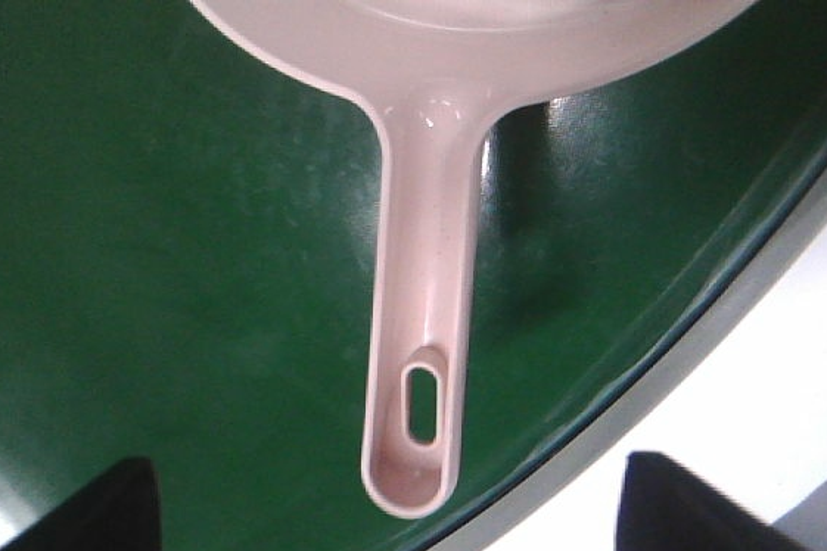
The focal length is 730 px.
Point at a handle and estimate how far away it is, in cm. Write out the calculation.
Position in the image: (431, 133)
Edges: (418, 516), (433, 92)
Apparent size = sqrt((433 - 418)**2 + (516 - 92)**2) = 424 px
True size ~ 12.8 cm
Depth = focal length * true size / apparent size = 730 * 12.8 / 424 = 22.0 cm
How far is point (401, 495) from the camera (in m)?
0.23
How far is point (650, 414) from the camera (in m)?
0.25
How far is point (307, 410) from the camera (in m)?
0.36
